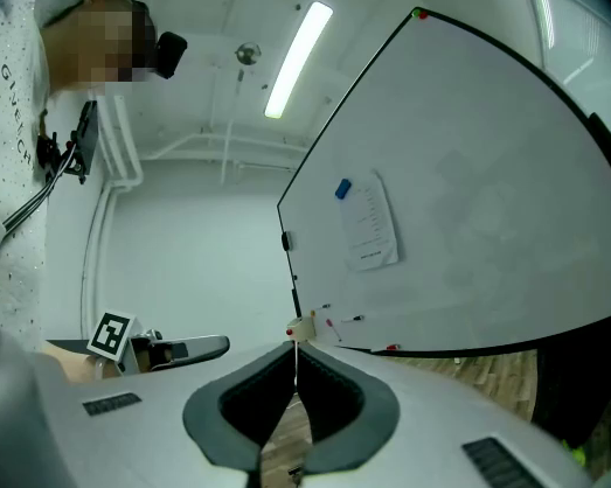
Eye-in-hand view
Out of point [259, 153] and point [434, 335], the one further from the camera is point [259, 153].
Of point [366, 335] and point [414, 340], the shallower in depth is point [414, 340].
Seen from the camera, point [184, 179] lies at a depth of 2.261 meters.
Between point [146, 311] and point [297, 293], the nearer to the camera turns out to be point [297, 293].
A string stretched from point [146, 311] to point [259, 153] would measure 2.736 meters.
